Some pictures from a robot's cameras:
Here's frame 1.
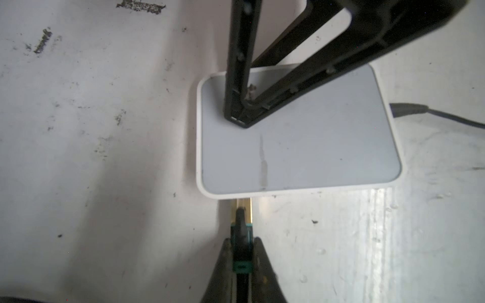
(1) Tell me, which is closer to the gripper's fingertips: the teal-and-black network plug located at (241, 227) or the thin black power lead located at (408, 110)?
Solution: the teal-and-black network plug
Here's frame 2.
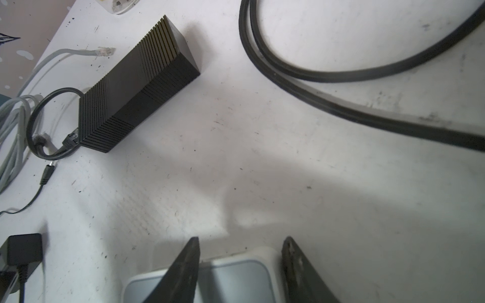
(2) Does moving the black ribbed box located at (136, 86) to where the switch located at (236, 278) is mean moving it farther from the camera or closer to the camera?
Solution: closer
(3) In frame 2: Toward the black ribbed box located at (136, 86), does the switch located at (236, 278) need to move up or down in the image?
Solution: up
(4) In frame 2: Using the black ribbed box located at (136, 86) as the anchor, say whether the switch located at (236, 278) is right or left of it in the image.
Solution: right
